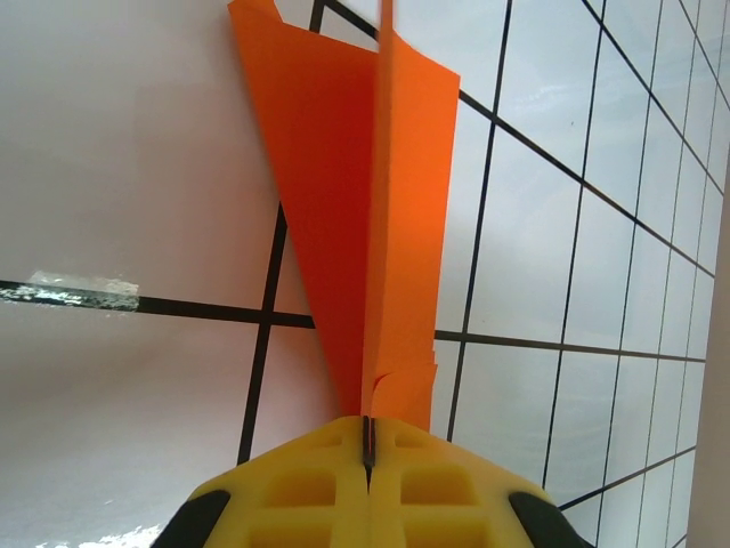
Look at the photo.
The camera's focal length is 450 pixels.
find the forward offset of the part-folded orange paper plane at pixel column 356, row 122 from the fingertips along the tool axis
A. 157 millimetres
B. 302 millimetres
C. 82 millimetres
C

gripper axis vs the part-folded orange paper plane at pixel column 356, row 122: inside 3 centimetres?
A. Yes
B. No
B

